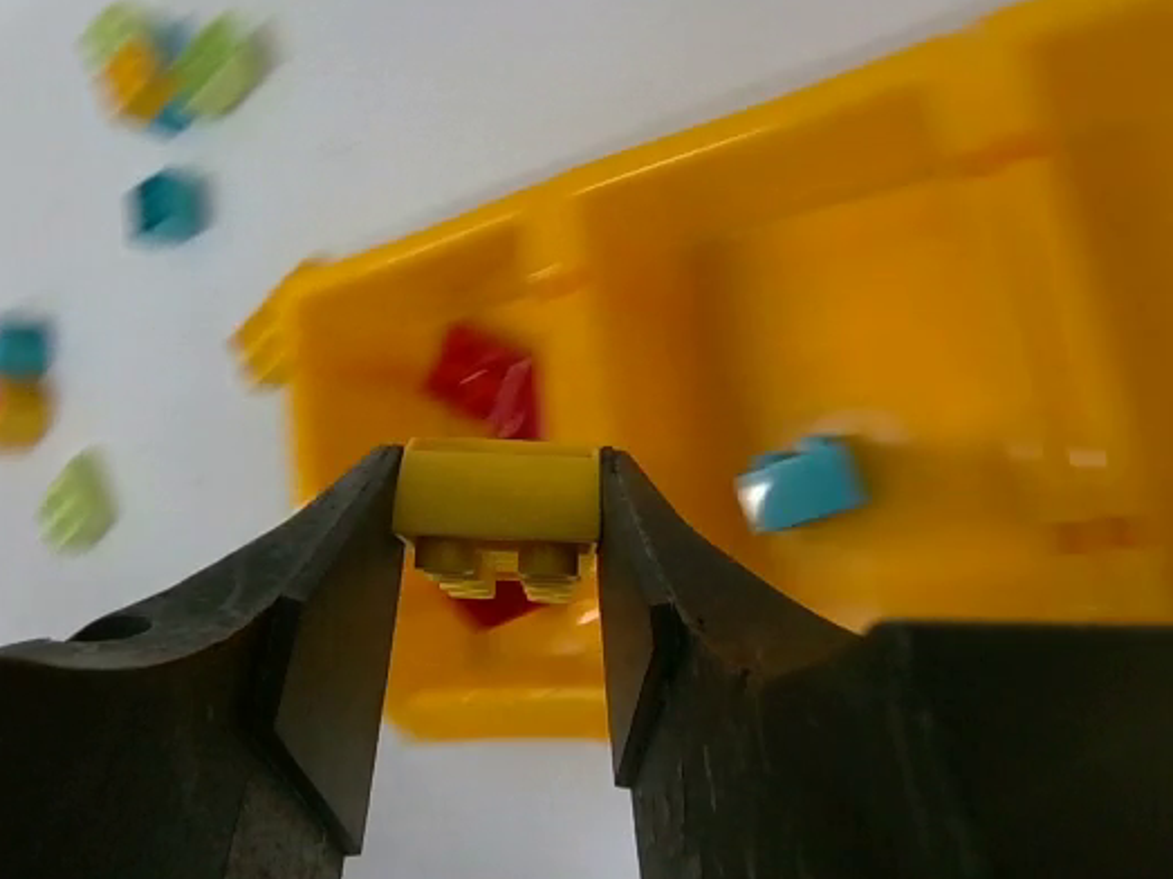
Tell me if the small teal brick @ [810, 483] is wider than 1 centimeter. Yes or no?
yes
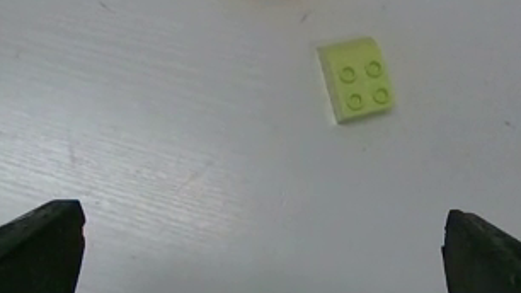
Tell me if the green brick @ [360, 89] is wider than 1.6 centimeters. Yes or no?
yes
